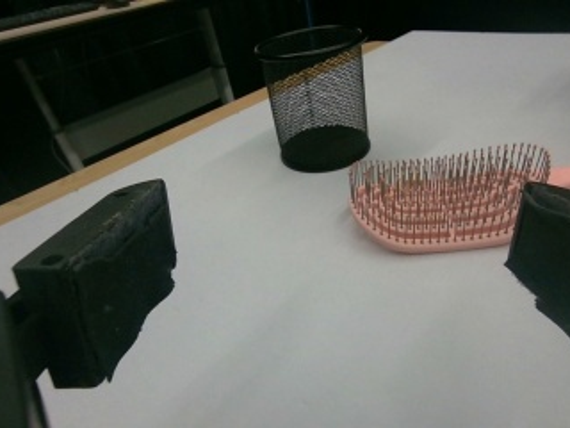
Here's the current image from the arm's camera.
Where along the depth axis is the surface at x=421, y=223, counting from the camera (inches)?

9.1 inches

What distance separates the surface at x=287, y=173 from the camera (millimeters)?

340 millimeters

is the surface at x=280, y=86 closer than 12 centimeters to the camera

No

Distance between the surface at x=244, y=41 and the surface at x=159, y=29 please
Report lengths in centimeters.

72.2 centimeters

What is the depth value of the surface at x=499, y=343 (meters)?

0.170 meters

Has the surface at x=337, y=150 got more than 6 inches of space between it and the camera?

Yes

